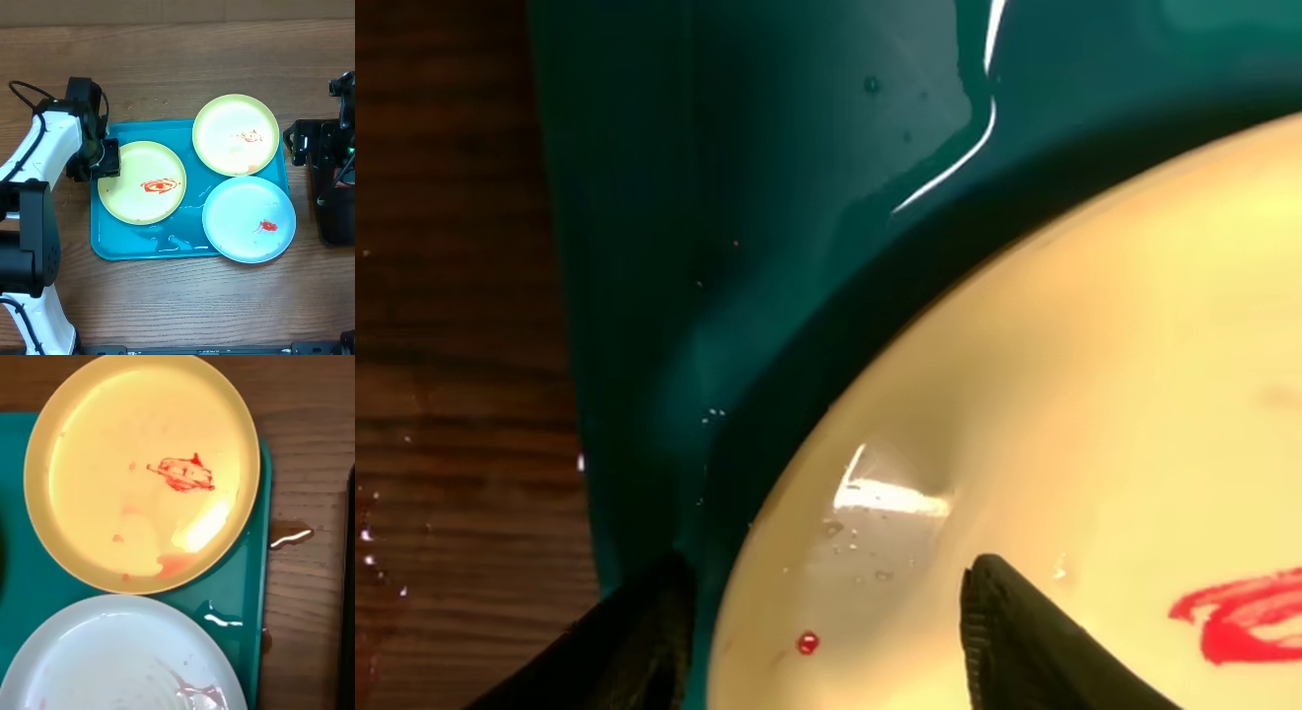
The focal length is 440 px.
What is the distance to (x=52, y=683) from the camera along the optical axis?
13.03 inches

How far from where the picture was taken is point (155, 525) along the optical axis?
340 millimetres

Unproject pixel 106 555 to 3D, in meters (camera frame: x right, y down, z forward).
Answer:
(-0.056, 0.018, 0.346)

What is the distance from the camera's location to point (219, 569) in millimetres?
328

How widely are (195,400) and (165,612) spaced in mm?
159

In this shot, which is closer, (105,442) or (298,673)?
(298,673)

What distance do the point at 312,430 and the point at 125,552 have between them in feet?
0.553

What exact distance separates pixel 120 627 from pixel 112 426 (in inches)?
6.21

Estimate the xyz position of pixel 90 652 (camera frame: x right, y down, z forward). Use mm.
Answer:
(-65, 89, 330)

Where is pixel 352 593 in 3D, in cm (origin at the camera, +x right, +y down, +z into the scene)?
(11.7, 4.1, 30.2)

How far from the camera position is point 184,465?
1.097ft

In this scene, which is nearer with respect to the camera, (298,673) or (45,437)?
(298,673)

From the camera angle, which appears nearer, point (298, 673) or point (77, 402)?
point (298, 673)

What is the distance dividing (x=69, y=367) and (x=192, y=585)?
0.745 feet

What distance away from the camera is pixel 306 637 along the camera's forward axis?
30.9cm

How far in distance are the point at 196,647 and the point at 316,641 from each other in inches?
3.22

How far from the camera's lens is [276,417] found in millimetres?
339

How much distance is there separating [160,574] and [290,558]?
95 millimetres

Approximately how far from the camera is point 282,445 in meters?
0.335

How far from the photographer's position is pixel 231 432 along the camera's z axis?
0.321m

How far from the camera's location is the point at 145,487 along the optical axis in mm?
344
